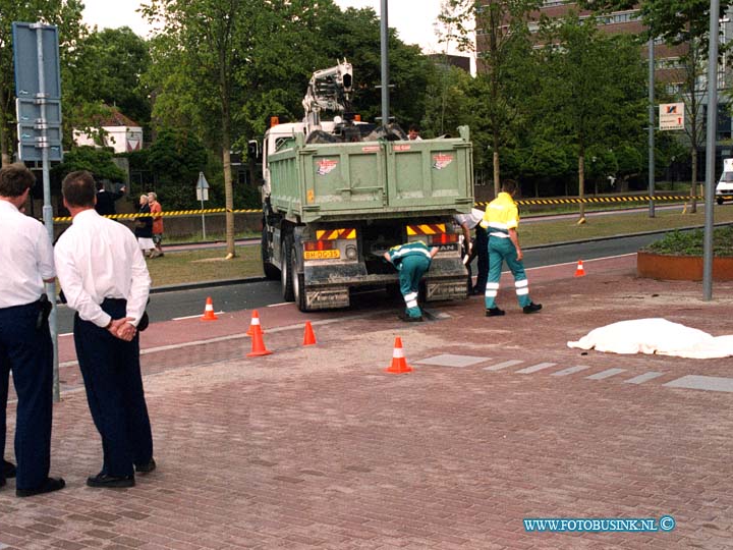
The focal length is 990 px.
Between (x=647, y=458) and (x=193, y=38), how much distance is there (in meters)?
19.3

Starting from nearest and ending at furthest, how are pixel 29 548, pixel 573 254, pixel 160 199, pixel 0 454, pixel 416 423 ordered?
pixel 29 548
pixel 0 454
pixel 416 423
pixel 573 254
pixel 160 199

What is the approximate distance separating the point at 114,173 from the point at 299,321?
3225 centimetres

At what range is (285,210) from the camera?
1589 cm

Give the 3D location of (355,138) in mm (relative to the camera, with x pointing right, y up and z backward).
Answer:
(-175, 2244, -16202)

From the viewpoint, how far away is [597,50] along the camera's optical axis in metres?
34.8

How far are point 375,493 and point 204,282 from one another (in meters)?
14.7

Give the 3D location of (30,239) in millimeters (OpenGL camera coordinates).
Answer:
(-2113, 221, -6194)

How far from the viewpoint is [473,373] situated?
9851 mm

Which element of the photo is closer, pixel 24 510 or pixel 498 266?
pixel 24 510

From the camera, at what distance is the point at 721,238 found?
61.0ft

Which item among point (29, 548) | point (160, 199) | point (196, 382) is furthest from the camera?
point (160, 199)

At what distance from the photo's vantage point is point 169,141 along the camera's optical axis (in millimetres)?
48878

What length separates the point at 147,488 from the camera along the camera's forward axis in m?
6.29

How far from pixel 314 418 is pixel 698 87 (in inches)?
1773

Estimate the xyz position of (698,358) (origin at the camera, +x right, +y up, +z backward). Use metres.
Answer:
(3.41, -0.85, -10.18)

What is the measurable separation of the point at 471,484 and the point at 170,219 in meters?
32.9

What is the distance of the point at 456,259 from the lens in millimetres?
14907

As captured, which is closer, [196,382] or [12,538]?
[12,538]

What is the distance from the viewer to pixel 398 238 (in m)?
15.1

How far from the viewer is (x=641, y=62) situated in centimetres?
5967

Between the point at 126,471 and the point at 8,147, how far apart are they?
2312cm

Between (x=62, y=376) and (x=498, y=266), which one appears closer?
(x=62, y=376)
